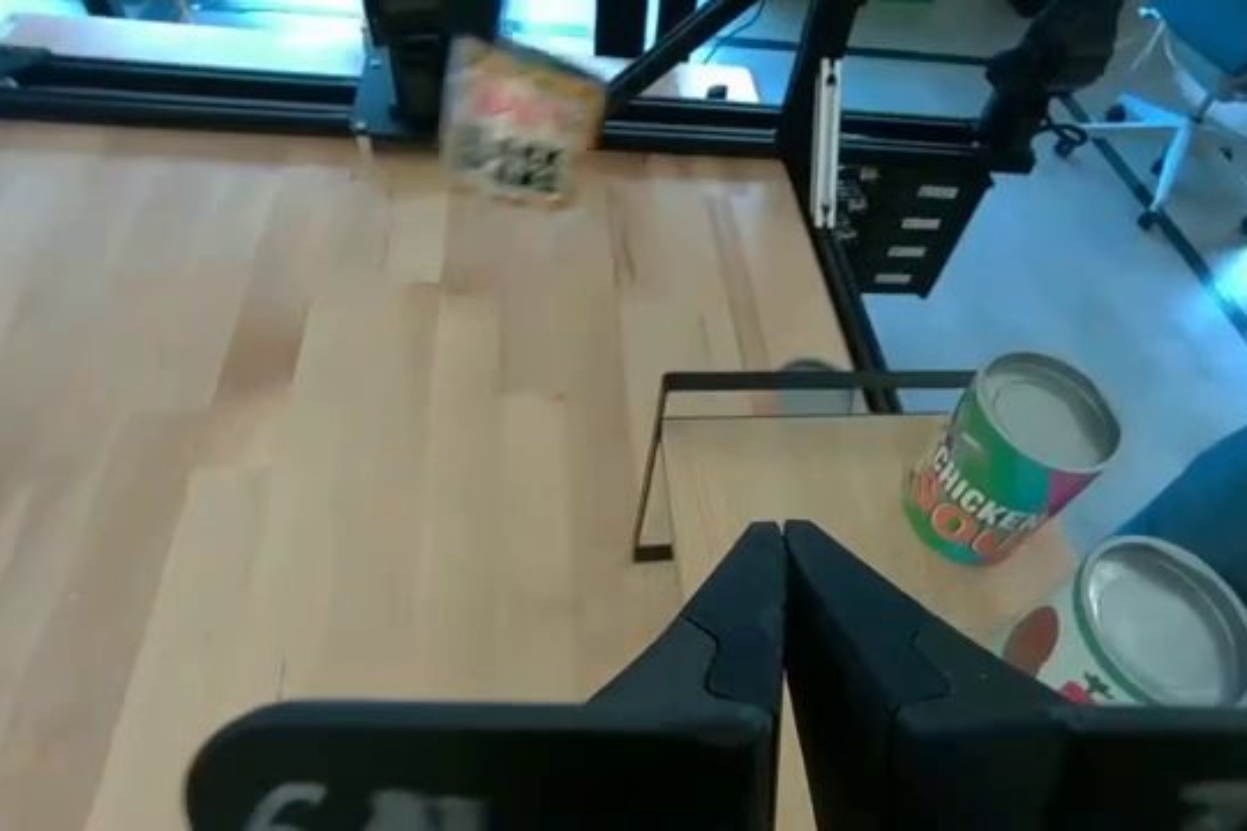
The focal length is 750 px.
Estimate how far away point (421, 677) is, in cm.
42.0
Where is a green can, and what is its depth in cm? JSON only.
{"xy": [1010, 462], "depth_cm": 29.4}
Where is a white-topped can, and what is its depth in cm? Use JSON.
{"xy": [1160, 629], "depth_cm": 25.5}
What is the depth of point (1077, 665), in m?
0.254
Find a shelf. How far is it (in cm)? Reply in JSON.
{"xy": [765, 472], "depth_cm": 36.2}
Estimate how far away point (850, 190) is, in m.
0.824
